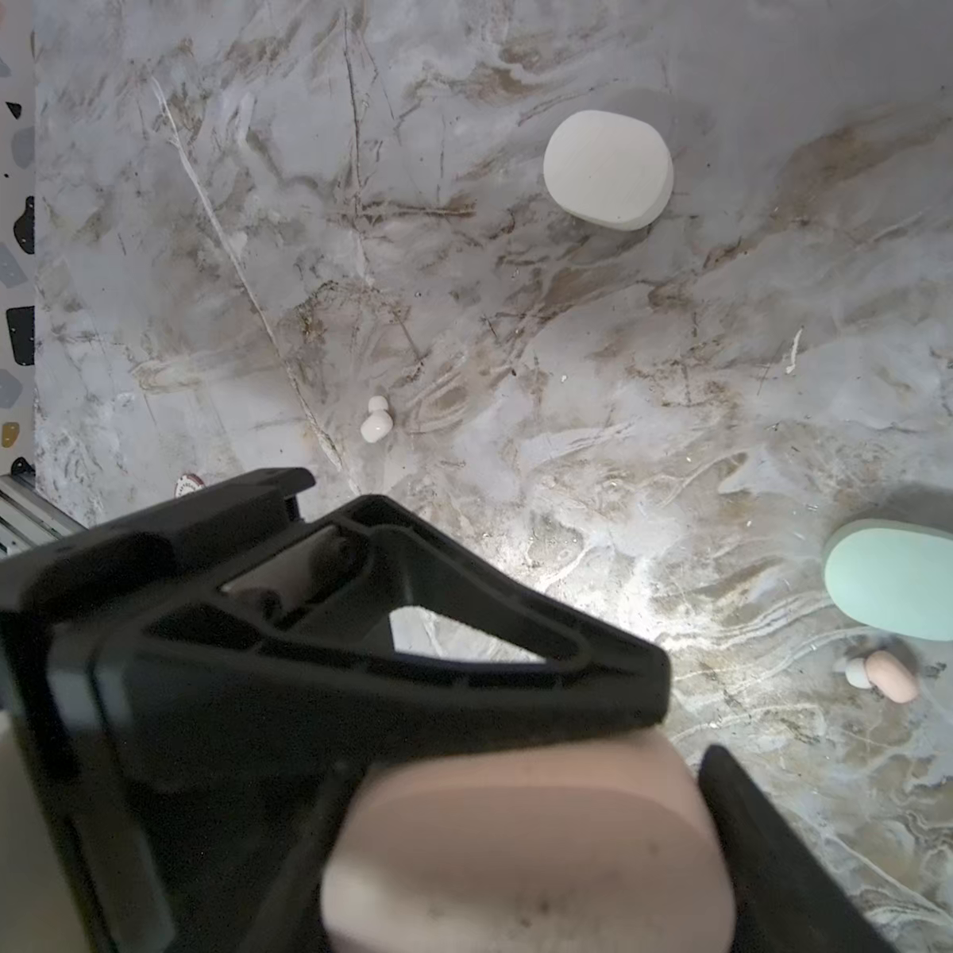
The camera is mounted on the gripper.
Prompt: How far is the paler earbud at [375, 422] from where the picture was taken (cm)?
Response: 32.9cm.

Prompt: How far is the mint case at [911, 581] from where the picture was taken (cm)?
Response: 21.4cm.

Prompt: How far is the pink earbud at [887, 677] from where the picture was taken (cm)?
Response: 23.3cm.

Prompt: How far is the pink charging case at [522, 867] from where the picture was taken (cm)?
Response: 7.2cm.

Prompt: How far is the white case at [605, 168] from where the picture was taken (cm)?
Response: 23.9cm.

